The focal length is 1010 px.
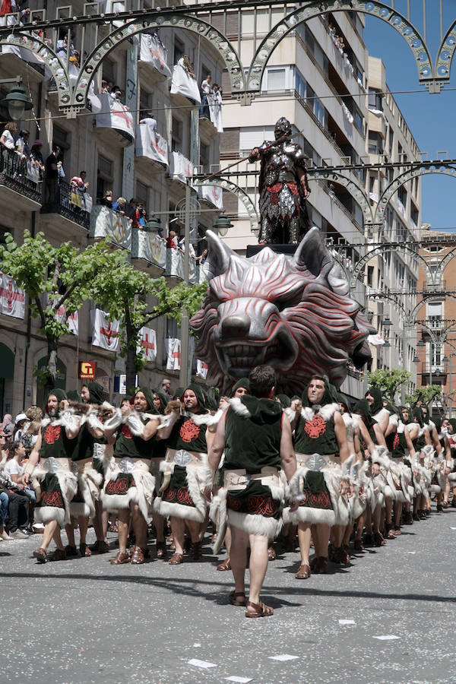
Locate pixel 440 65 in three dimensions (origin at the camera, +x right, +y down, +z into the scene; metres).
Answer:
(2.04, -2.66, 9.71)

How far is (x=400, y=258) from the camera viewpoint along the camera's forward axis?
7275cm

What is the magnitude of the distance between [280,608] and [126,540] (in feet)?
10.5

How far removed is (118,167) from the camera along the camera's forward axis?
1230 inches

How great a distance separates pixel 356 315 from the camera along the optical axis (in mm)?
11820

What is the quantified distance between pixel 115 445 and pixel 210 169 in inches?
921

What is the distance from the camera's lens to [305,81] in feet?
146

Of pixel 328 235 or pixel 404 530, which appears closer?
pixel 404 530

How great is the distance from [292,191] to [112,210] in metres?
16.8

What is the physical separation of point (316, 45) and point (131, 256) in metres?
21.1

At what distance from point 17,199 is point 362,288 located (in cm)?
3204

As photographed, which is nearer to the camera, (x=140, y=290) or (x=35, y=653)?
(x=35, y=653)

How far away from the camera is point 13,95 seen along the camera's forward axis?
12.4 m

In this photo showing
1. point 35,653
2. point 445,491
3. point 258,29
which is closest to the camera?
point 35,653

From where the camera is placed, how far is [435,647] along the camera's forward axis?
588 centimetres

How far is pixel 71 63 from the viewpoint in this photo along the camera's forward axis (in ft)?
83.9

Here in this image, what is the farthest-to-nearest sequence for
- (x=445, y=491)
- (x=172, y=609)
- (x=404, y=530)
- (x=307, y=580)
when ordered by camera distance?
(x=445, y=491)
(x=404, y=530)
(x=307, y=580)
(x=172, y=609)

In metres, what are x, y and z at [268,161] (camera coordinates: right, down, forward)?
(0.51, -2.25, 12.58)

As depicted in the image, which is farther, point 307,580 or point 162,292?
point 162,292

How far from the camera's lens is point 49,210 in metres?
25.3

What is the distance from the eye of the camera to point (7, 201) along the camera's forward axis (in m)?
23.9

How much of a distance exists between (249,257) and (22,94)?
3557mm

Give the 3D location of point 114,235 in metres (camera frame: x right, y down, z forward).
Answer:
(-3.19, -3.00, 28.34)
